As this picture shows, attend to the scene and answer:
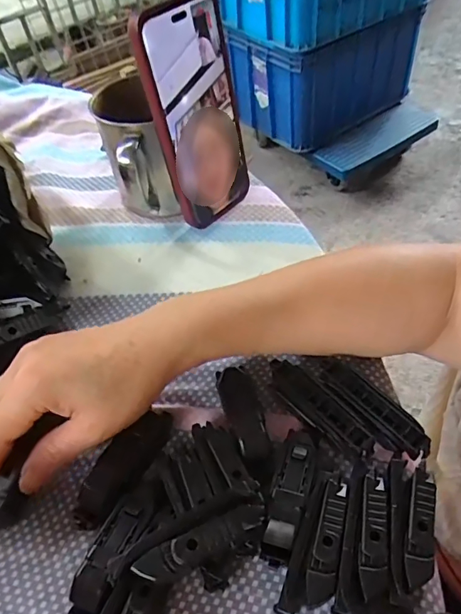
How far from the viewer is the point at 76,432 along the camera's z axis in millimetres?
253

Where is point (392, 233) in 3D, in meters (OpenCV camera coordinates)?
(0.574, -0.257, 1.661)

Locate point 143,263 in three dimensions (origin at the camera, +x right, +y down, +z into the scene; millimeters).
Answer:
(-72, -36, 404)

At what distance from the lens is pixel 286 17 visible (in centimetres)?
146.8

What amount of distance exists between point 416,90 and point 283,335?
2139 mm

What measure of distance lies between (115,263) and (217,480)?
222mm

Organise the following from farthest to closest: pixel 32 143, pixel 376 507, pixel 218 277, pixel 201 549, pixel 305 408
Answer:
pixel 32 143 > pixel 218 277 > pixel 305 408 > pixel 376 507 > pixel 201 549

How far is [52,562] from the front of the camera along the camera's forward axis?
252 millimetres

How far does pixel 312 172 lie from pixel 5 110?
1489 mm

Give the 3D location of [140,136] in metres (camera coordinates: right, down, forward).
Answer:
(-0.070, -0.133, 0.388)

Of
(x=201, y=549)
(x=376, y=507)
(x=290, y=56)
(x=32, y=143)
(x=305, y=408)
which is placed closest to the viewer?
(x=201, y=549)

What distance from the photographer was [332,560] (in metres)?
0.218

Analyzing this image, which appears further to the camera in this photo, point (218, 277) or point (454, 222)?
point (454, 222)

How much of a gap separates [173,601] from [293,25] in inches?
62.86

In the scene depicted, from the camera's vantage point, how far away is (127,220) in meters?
0.443

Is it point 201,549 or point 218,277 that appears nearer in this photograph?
point 201,549

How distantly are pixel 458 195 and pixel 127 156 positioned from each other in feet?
5.505

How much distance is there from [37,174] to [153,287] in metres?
0.207

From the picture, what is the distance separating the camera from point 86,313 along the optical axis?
0.374 meters

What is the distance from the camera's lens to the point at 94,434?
0.827 ft

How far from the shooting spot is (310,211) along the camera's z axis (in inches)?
67.76

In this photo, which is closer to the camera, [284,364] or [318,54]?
[284,364]

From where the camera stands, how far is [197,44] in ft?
1.180
